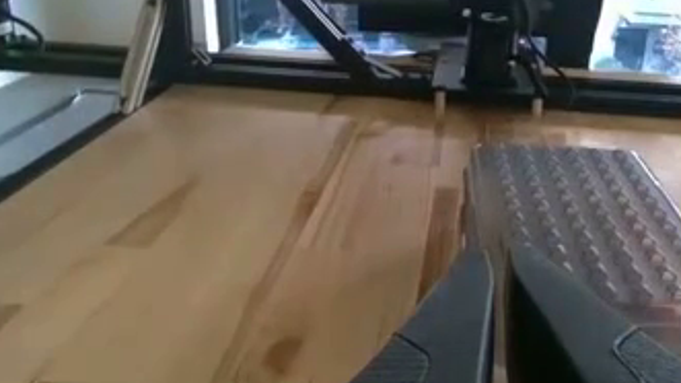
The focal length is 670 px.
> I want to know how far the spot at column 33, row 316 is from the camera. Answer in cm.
40.2 centimeters
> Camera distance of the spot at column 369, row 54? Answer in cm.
80.7 centimeters
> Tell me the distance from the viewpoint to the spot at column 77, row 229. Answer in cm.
49.2 centimeters
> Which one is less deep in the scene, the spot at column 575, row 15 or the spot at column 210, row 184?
the spot at column 210, row 184
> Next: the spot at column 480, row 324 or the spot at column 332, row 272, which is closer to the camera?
the spot at column 480, row 324
